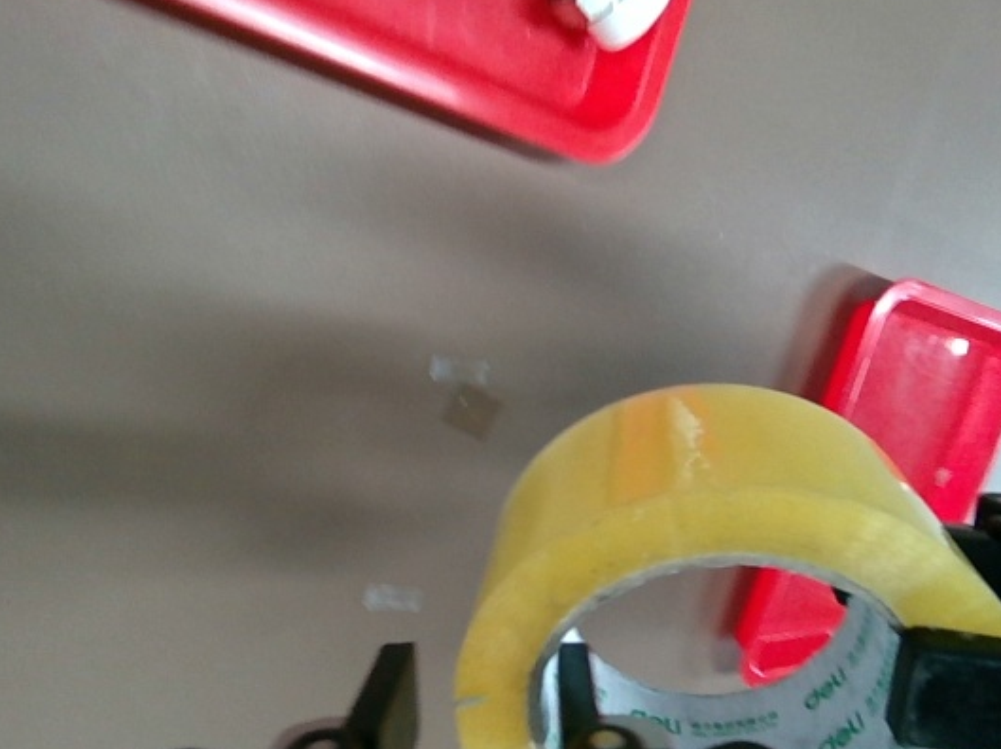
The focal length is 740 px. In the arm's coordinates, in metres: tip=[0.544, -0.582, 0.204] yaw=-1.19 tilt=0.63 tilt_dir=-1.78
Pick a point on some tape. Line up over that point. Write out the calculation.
Tape: pixel (676, 479)
Going straight down, the gripper lands at: (487, 684)
Offset right in the picture: about 0.025 m
Offset up in the picture: about 0.059 m
Picture right, in the arm's axes = (cos(yaw), sin(yaw)) = (cos(-1.19), sin(-1.19)) = (0.372, -0.928)
Picture up, in the arm's axes = (-sin(yaw), cos(yaw)) = (0.928, 0.372)
Move = offset right * picture right + offset up * picture up = 0.025 * (0.372, -0.928) + 0.059 * (0.928, 0.372) = (0.064, -0.001) m
Target = tip + move = (0.544, -0.582) + (0.064, -0.001) = (0.608, -0.583) m
Distance to move = sqrt(0.064^2 + (-0.001)^2) = 0.064 m
Lined up already (within 0.02 m)? 0.064 >= 0.02, so no
